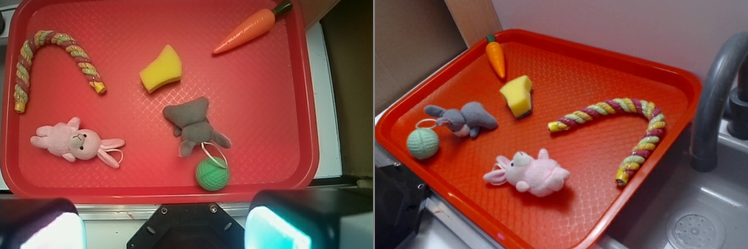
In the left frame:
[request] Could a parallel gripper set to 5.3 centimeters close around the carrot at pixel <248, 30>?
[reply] yes
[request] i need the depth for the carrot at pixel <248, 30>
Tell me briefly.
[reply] The carrot at pixel <248, 30> sits about 30.0 centimeters away.
